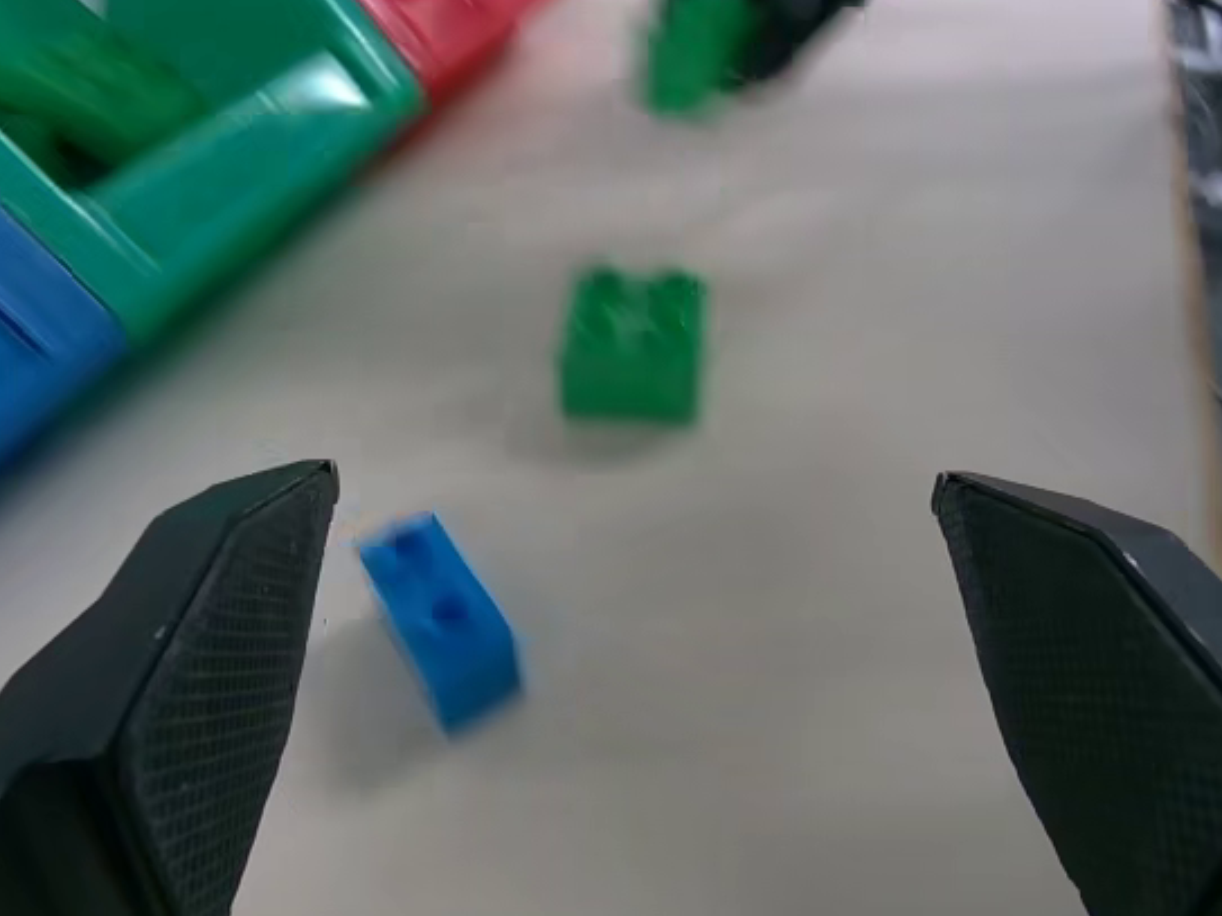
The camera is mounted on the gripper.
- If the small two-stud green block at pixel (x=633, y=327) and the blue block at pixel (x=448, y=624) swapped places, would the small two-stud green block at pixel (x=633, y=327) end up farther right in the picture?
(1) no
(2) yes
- 1
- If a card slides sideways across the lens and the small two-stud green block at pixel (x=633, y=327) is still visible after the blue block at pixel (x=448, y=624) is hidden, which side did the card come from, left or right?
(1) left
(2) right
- 1
